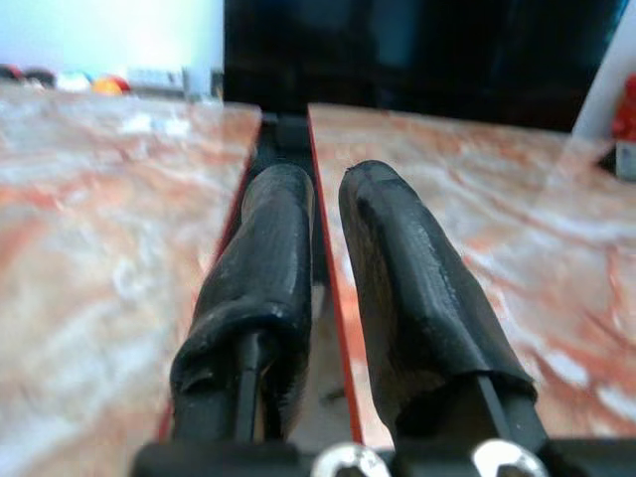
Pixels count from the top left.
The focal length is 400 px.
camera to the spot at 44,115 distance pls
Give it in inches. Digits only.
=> 24.6
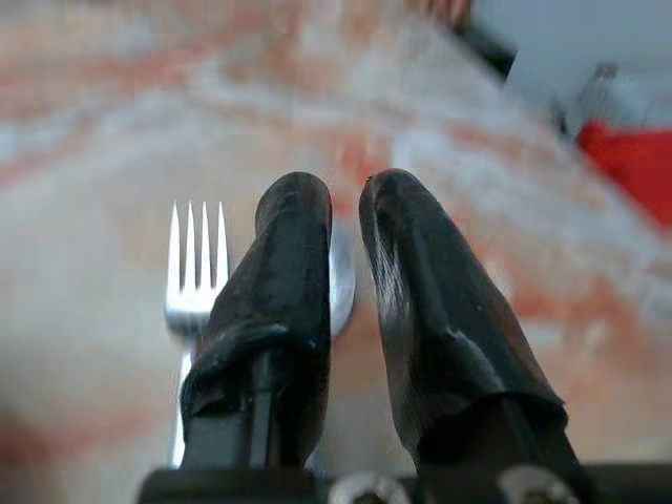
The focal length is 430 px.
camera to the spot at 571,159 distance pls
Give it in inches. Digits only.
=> 11.3
